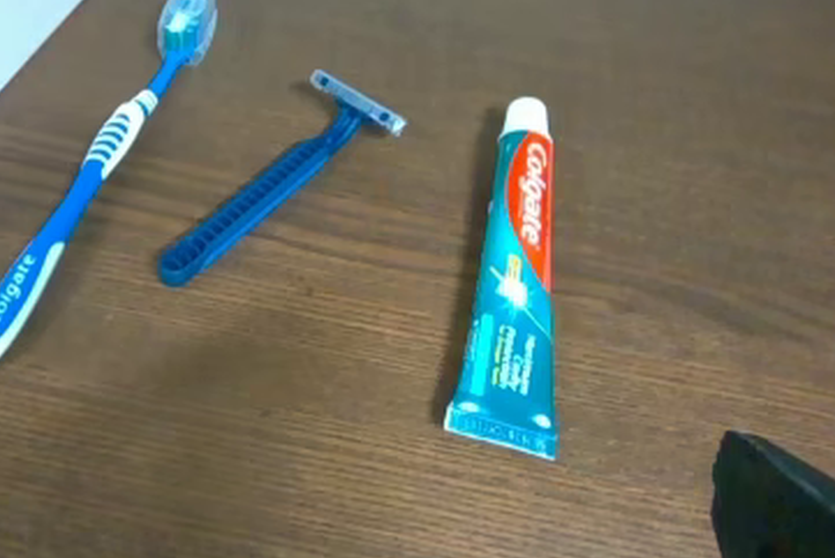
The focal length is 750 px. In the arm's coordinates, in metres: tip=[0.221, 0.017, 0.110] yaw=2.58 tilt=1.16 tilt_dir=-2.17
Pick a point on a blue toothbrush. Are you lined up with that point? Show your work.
Blue toothbrush: pixel (188, 19)
Going straight down, the gripper lands: below the image
Error right in the image ~ -0.050 m
Error up in the image ~ 0.240 m
Image right, in the arm's axes = (cos(yaw), sin(yaw)) = (cos(2.58), sin(2.58)) = (-0.846, 0.533)
Image up, in the arm's axes = (-sin(yaw), cos(yaw)) = (-0.533, -0.846)
Move = error right * image right + error up * image up = -0.050 * (-0.846, 0.533) + 0.240 * (-0.533, -0.846) = (-0.086, -0.230) m
Target = tip + move = (0.221, 0.017) + (-0.086, -0.230) = (0.135, -0.213) m
Distance to move = sqrt((-0.086)**2 + (-0.230)**2) = 0.246 m
Lined up (within 0.02 m)? 0.246 >= 0.02, so no
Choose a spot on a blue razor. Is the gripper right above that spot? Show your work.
Blue razor: pixel (197, 251)
Going straight down, the gripper lands: below the image
Error right in the image ~ -0.033 m
Error up in the image ~ 0.128 m
Image right, in the arm's axes = (cos(yaw), sin(yaw)) = (cos(2.58), sin(2.58)) = (-0.846, 0.533)
Image up, in the arm's axes = (-sin(yaw), cos(yaw)) = (-0.533, -0.846)
Move = error right * image right + error up * image up = -0.033 * (-0.846, 0.533) + 0.128 * (-0.533, -0.846) = (-0.040, -0.126) m
Target = tip + move = (0.221, 0.017) + (-0.040, -0.126) = (0.181, -0.109) m
Distance to move = sqrt((-0.040)**2 + (-0.126)**2) = 0.132 m
Lined up (within 0.02 m)? 0.132 >= 0.02, so no
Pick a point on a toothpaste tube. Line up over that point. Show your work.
Toothpaste tube: pixel (500, 413)
Going straight down, the gripper lands: below the image
Error right in the image ~ 0.066 m
Error up in the image ~ 0.068 m
Image right, in the arm's axes = (cos(yaw), sin(yaw)) = (cos(2.58), sin(2.58)) = (-0.846, 0.533)
Image up, in the arm's axes = (-sin(yaw), cos(yaw)) = (-0.533, -0.846)
Move = error right * image right + error up * image up = 0.066 * (-0.846, 0.533) + 0.068 * (-0.533, -0.846) = (-0.092, -0.022) m
Target = tip + move = (0.221, 0.017) + (-0.092, -0.022) = (0.129, -0.005) m
Distance to move = sqrt((-0.092)**2 + (-0.022)**2) = 0.095 m
Lined up already (within 0.02 m)? 0.095 >= 0.02, so no
